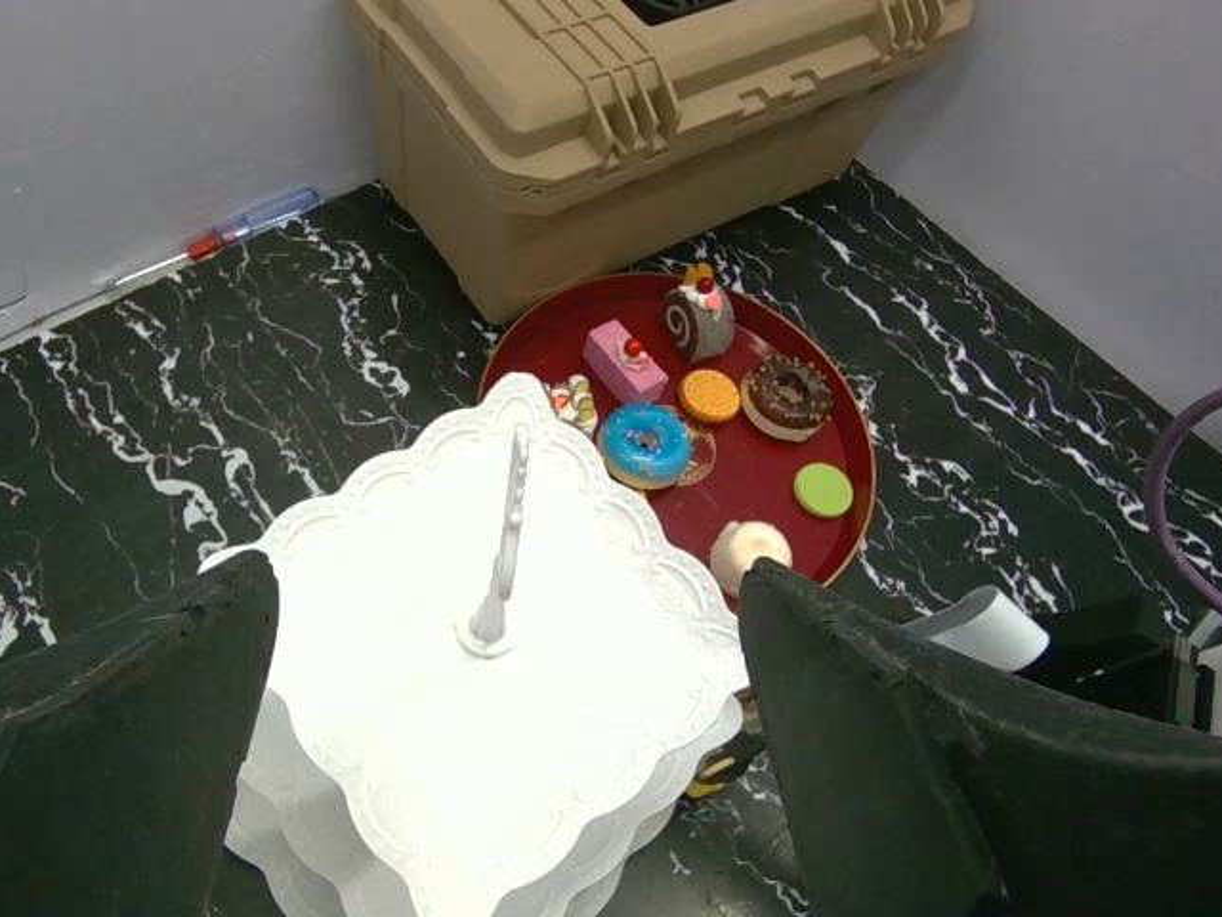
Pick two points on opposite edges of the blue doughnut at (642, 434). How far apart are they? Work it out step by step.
Physical size: about 6.1 cm
Opposite edges: (644, 405), (644, 486)
Apparent size = 486 - 405 = 81 px
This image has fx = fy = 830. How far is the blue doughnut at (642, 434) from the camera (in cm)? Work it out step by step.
Depth = focal length * physical size / apparent size = 830 * 6.1 / 81 = 62.5 cm
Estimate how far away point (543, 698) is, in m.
0.28
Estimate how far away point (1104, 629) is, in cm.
30.4
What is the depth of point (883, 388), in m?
0.69
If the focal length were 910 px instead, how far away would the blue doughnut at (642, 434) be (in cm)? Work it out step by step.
Depth = focal length * physical size / apparent size = 910 * 6.1 / 81 = 68.5 cm
